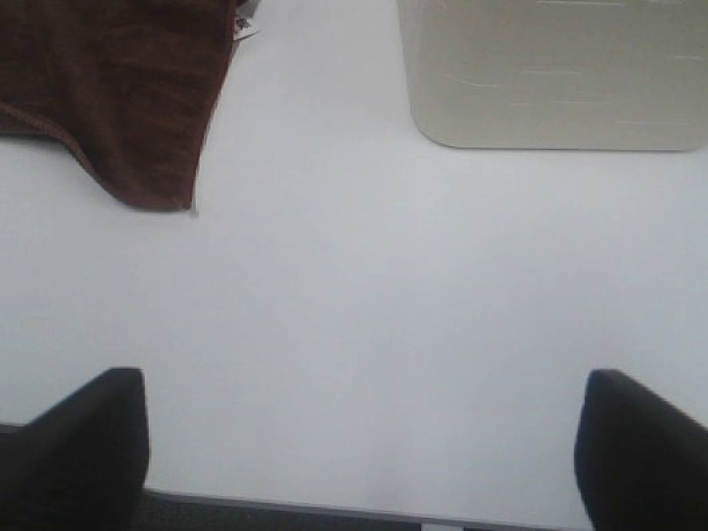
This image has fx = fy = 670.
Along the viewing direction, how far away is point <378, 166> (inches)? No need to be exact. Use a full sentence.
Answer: From where the picture was taken, point <378, 166> is about 17 in away.
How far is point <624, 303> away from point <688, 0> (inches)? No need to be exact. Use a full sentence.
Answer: Going straight from point <624, 303> to point <688, 0> covers 6 in.
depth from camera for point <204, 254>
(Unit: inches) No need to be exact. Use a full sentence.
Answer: The camera is separated from point <204, 254> by 15 in.
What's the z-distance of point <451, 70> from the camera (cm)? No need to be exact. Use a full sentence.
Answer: Looking through the camera, point <451, 70> is about 37 cm away.
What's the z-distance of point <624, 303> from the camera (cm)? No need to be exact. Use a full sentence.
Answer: Looking through the camera, point <624, 303> is about 38 cm away.
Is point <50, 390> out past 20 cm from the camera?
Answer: yes
